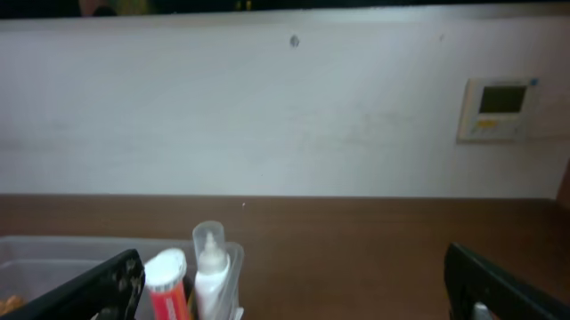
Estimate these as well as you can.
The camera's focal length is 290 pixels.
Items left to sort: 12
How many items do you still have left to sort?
I have 12 items left to sort.
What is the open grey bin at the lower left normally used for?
Holding and storing items
Judging from the image, how far is the orange tube at <165, 286> from the wall thermostat at <499, 107> (centimetres)? Digits only.
65.4
Of the orange tube at <165, 286> and the wall thermostat at <499, 107>, which has the smaller depth?
orange tube
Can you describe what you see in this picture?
A grey bin holding a white bottle with a clear cap and a red container with a white lid sits in front of a brown surface, with a white panel behind it that has a small device with a dark screen on it, and dark gripper fingers show at the lower edges.
If I'm looking through this camera, how far away is the white spray bottle at <211, 268> (centimetres)? Digits only.
29.1
